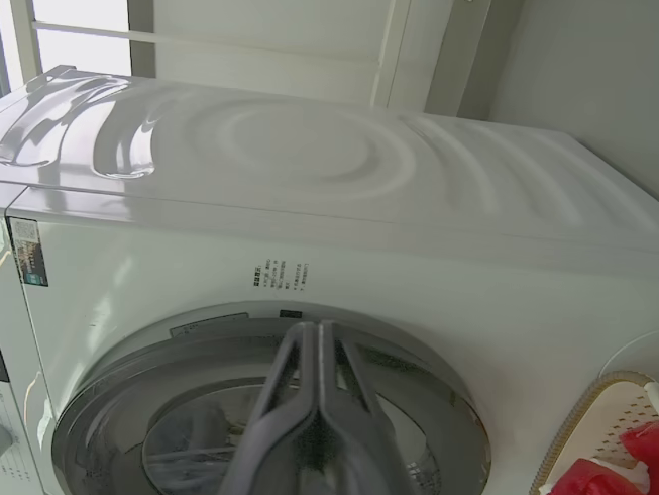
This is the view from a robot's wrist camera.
camera range to point (153, 272)	414 mm
camera range to the white front-loading washing machine seen at (362, 197)	498 mm
camera range to point (134, 62)	1184 mm
